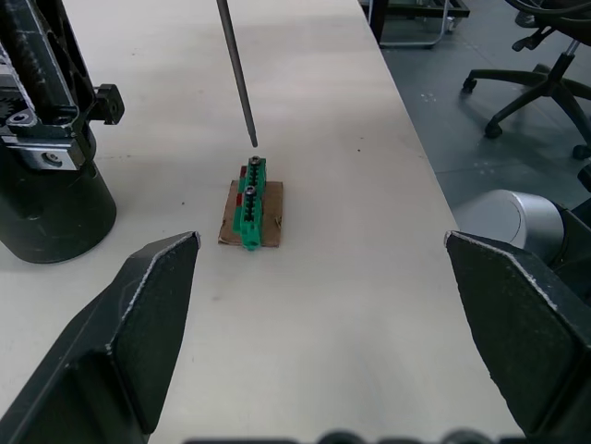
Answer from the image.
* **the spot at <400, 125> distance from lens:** 23 centimetres
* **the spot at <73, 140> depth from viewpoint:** 12 centimetres
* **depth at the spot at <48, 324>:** 14 centimetres
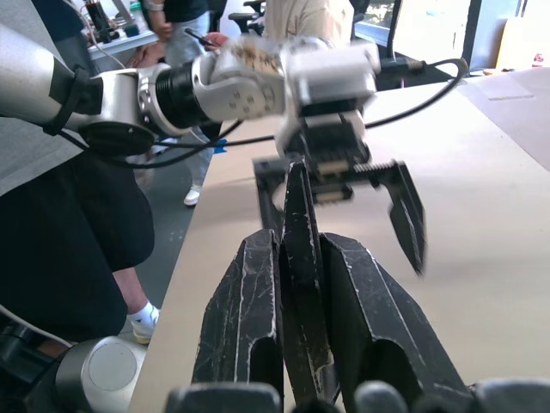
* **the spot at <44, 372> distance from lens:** 38 centimetres
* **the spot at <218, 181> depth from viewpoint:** 44 centimetres
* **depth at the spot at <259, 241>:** 8 centimetres
